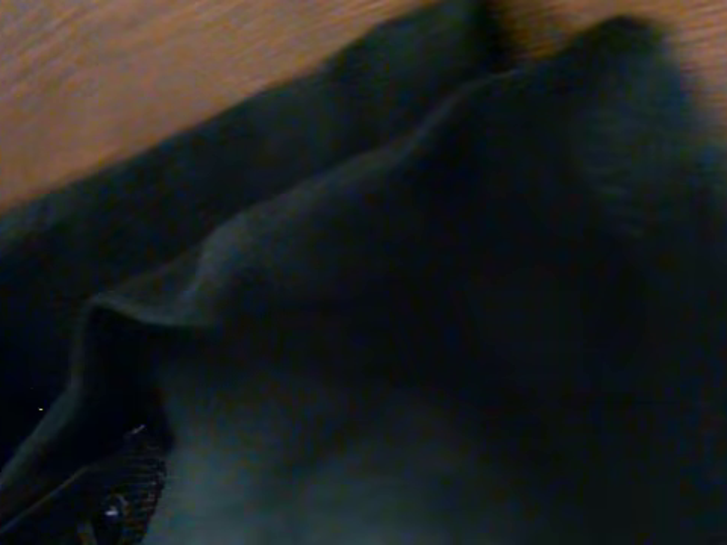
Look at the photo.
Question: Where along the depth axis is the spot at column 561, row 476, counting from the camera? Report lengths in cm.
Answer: Around 9.8 cm.

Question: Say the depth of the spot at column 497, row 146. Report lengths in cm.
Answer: I'd say 9.3 cm.

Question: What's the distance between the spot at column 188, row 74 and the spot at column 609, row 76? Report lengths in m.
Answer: My estimate is 0.104 m.

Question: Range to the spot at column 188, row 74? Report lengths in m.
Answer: Approximately 0.132 m.

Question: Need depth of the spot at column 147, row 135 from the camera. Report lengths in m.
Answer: The depth is 0.145 m.

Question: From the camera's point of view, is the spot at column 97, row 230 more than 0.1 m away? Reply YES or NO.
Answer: YES

